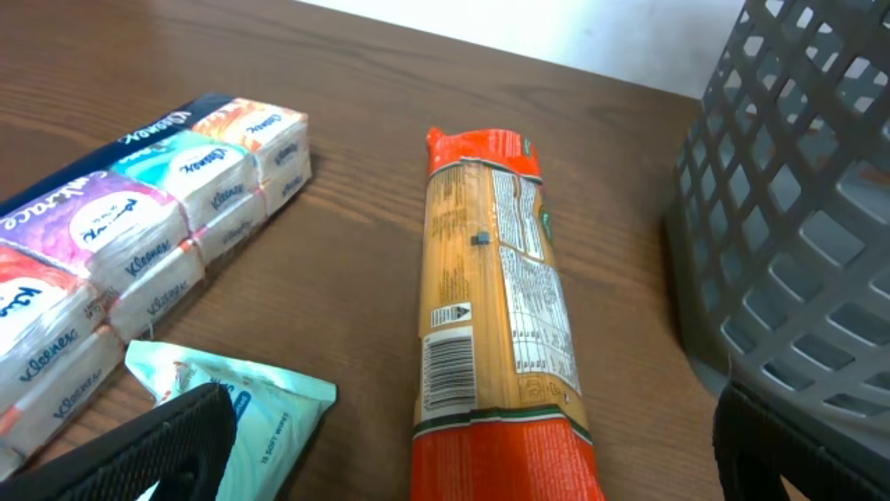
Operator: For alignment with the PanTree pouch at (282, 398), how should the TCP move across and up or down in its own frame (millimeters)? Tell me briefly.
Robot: Move 70 millimeters to the left and 69 millimeters down.
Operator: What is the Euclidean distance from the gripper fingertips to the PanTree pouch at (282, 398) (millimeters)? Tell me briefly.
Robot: Estimated at 123 millimeters.
